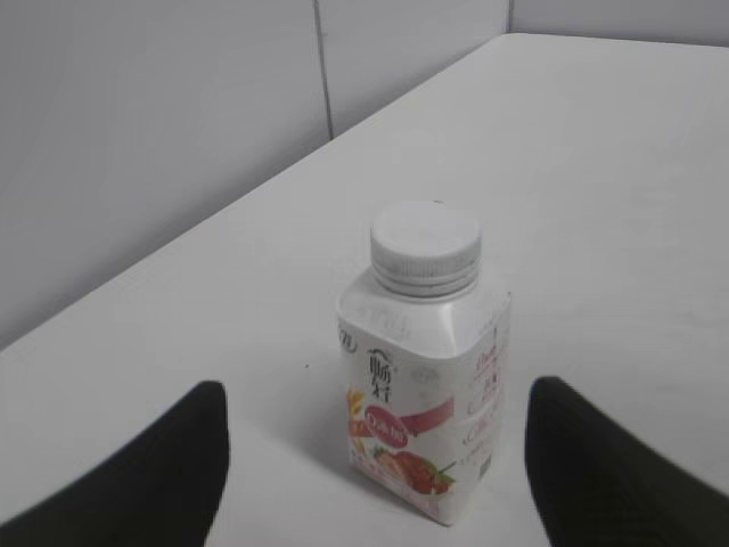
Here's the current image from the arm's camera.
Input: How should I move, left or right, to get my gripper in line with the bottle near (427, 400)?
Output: Easy: right.
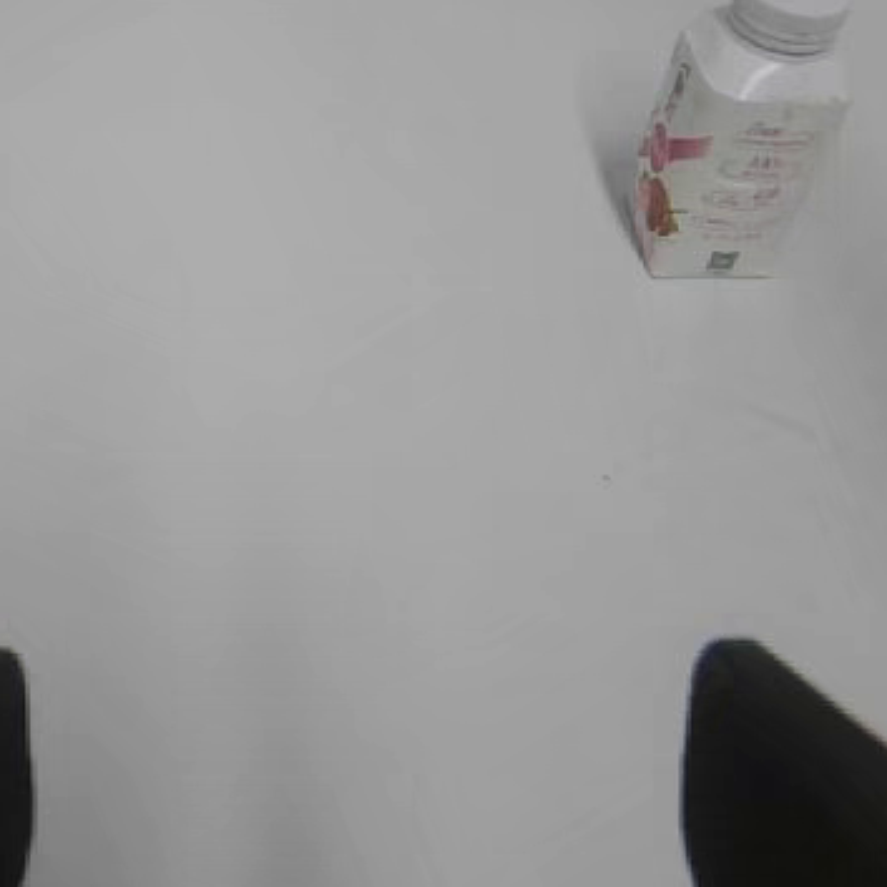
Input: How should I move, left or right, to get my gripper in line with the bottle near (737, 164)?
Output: Easy: right.
